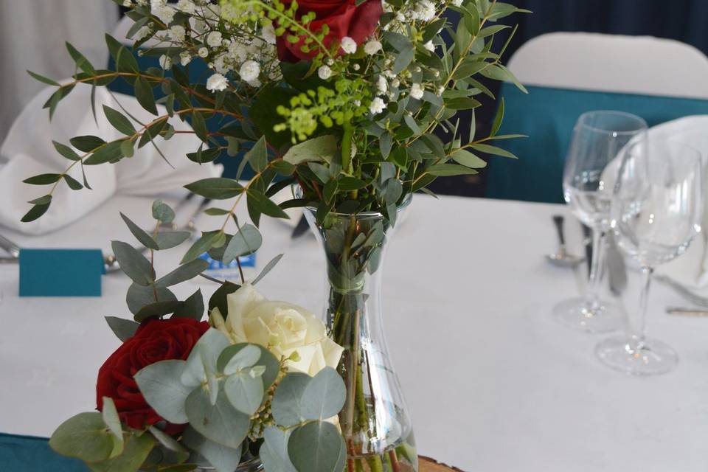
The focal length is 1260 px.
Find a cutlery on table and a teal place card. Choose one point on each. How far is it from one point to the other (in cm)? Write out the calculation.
Cutlery on table: pixel (562, 249), depth ≈ 132.3 cm
Teal place card: pixel (60, 272), depth ≈ 118.7 cm
Difference across the image ≈ 49.5 cm
Depth difference = 132.3 − 118.7 = 13.6 cm
Distance = √(difference across the image² + depth difference²) = √(49.5² + 13.6²) = 51.3 cm
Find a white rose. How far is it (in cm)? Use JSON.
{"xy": [279, 330], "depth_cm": 79.0}
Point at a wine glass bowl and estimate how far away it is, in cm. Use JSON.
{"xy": [653, 237], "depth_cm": 114.3}
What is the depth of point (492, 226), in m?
1.389
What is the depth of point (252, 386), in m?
0.745
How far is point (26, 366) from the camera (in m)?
1.095
